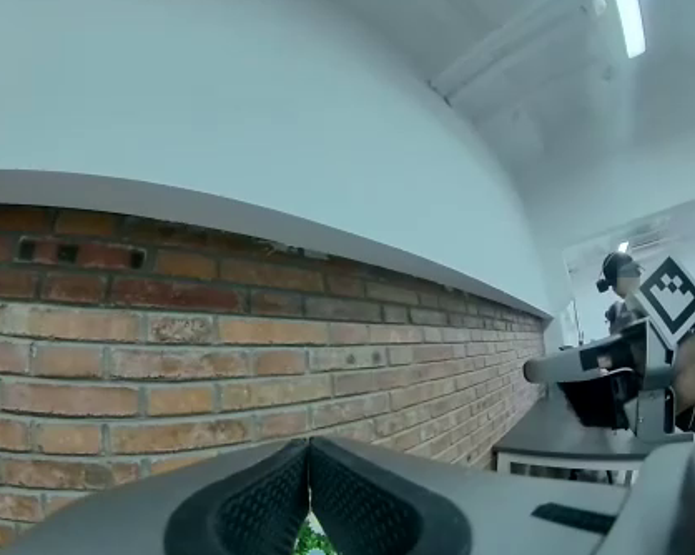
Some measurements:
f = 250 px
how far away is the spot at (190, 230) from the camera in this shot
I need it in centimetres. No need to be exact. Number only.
41
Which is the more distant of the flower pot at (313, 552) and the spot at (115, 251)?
spot at (115, 251)
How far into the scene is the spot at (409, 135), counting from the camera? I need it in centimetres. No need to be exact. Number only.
86
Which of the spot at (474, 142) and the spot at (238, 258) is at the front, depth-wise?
spot at (238, 258)
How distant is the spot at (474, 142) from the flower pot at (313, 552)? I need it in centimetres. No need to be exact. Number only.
222
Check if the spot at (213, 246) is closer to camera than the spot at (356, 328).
Yes.
